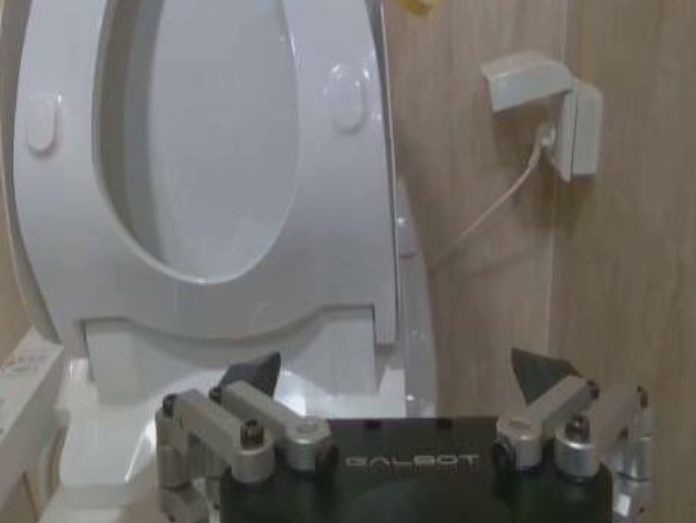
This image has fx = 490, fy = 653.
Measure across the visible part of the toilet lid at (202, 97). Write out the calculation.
Actual span ≈ 35.5 cm
Edge pixels: (15, 104), (381, 92)
Apparent span = √((381 - 15)² + (104 - 92)²) = 366 px
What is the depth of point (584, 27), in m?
0.720
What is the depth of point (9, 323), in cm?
90.8
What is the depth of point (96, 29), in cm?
47.0
